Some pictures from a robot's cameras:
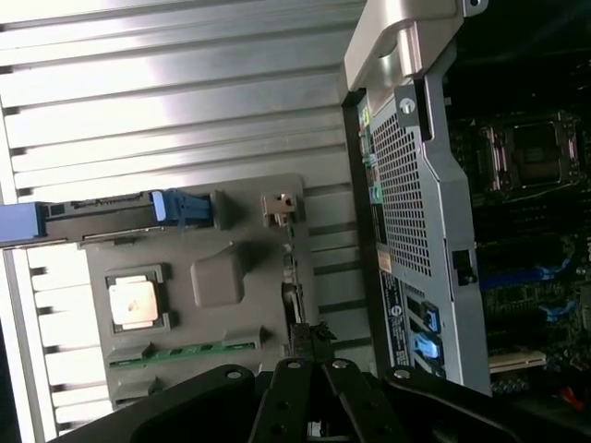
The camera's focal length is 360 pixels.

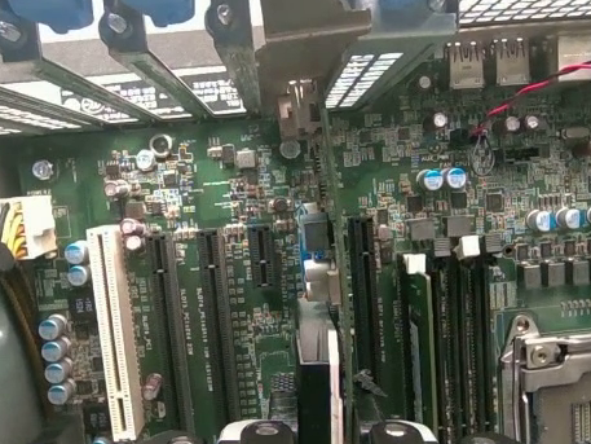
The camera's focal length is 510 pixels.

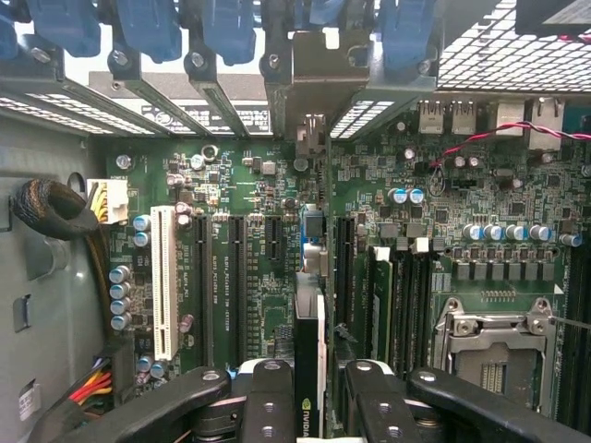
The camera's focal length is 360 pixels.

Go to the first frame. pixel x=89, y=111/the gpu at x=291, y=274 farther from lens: pixel x=89, y=111
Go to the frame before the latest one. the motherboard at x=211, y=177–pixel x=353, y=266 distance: 69 millimetres
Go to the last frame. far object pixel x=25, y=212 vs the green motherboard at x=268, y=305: the green motherboard at x=268, y=305
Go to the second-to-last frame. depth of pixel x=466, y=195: 210 millimetres
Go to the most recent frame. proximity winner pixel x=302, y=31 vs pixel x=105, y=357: pixel x=302, y=31
